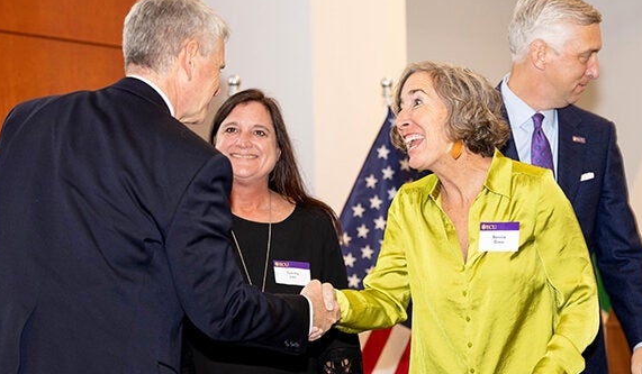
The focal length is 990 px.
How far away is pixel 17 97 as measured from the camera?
4.77 m

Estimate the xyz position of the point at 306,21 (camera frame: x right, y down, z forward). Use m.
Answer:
(-0.08, -0.86, 5.12)

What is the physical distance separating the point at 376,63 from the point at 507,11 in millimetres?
3875

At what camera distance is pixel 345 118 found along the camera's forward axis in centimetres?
528

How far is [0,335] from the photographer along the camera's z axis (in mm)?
2420

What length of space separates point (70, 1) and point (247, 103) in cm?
161

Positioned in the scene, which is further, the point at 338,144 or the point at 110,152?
the point at 338,144

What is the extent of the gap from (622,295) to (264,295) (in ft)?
4.65

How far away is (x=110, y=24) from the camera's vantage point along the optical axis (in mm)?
5244

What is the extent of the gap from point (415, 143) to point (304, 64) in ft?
6.77

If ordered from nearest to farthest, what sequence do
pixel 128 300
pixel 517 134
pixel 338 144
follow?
pixel 128 300 < pixel 517 134 < pixel 338 144

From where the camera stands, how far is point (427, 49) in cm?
813

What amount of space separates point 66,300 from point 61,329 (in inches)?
2.9

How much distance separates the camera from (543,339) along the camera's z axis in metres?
2.97

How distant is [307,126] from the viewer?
510 cm

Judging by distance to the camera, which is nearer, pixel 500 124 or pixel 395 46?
pixel 500 124

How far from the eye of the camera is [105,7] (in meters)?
5.22

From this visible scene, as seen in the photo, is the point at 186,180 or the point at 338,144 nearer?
the point at 186,180

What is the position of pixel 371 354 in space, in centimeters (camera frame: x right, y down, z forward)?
(28, 92, 539)

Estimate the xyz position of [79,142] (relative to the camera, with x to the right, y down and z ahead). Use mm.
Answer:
(-607, -113, 2479)

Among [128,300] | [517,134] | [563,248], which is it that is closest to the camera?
[128,300]

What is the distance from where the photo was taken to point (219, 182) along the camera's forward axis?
2.50 m

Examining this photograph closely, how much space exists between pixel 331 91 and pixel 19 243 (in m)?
2.96
